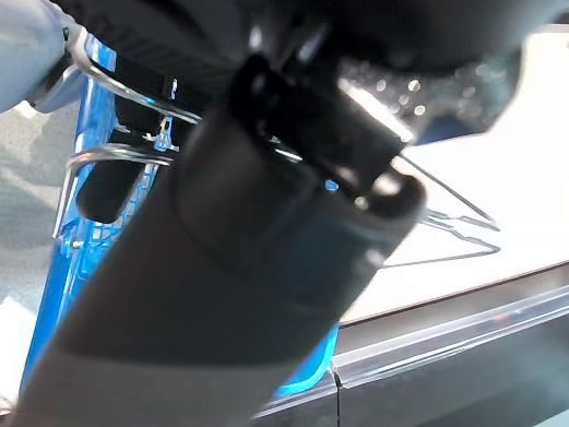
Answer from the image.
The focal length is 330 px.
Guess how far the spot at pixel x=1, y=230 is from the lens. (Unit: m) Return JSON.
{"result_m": 0.398}
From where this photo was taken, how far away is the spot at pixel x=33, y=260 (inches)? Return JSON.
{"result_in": 16.4}
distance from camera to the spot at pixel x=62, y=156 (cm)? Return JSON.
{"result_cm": 40.4}
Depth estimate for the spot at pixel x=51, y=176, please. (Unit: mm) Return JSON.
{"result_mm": 406}
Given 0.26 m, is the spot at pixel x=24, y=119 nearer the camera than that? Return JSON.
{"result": false}
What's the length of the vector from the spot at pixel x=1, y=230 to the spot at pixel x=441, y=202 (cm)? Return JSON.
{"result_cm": 69.6}
